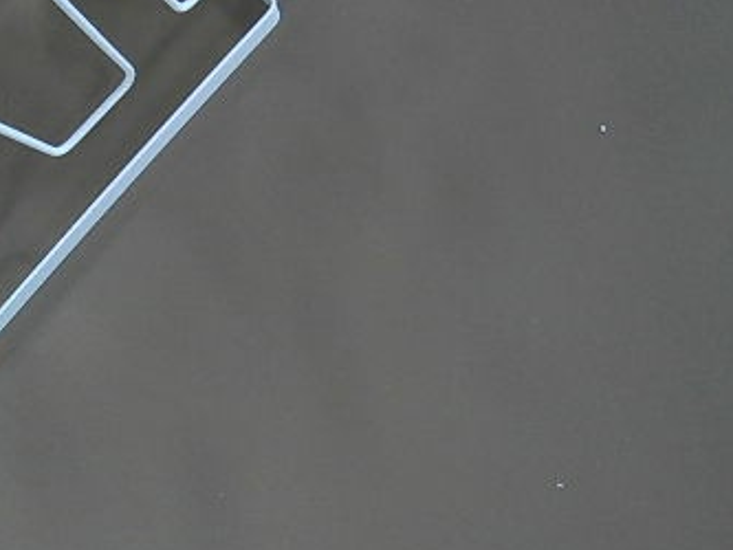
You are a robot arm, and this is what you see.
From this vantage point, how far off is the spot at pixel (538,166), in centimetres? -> approximately 39.0 centimetres
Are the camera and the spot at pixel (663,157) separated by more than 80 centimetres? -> no
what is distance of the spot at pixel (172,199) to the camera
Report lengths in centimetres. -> approximately 39.2 centimetres
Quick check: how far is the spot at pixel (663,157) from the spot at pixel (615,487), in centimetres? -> approximately 12.1 centimetres
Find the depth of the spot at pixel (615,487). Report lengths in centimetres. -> approximately 37.7 centimetres
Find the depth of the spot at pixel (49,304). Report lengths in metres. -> approximately 0.389 metres
